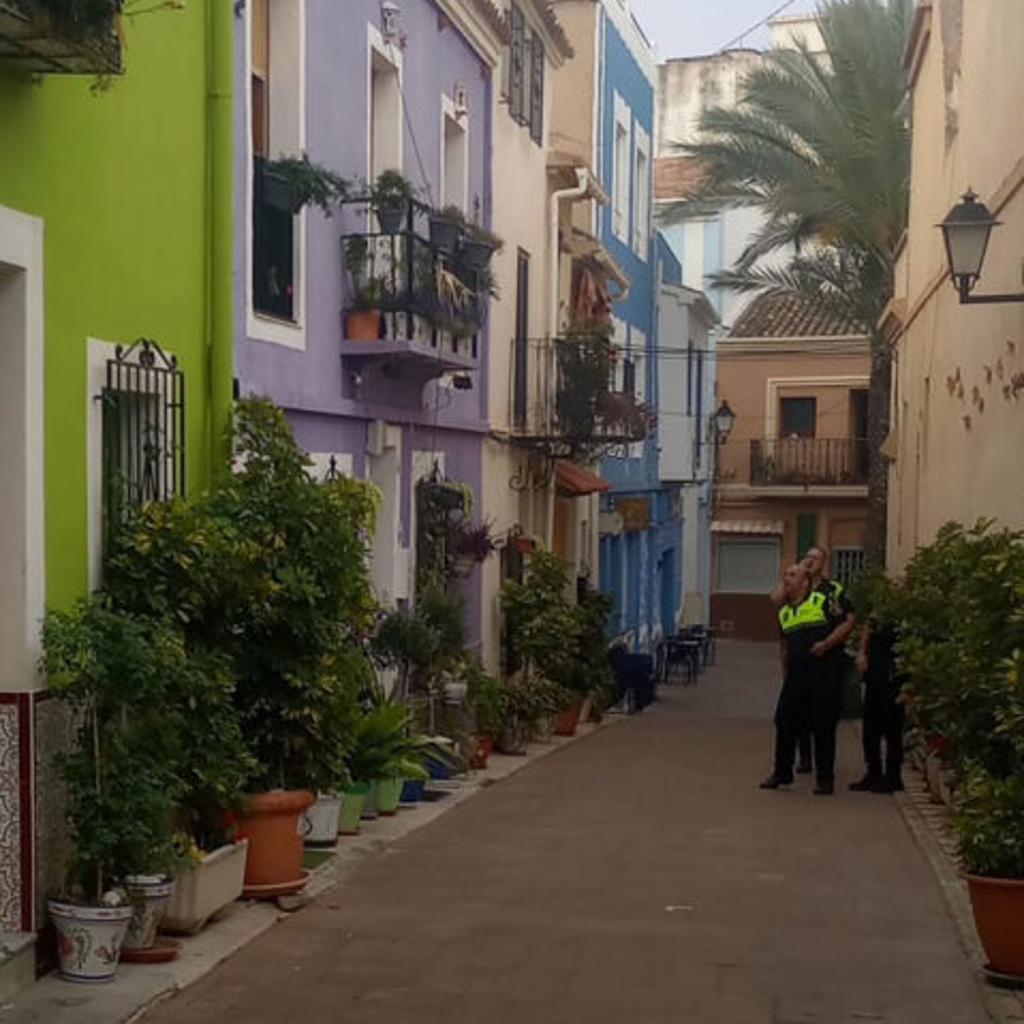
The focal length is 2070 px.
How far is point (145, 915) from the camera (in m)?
7.977
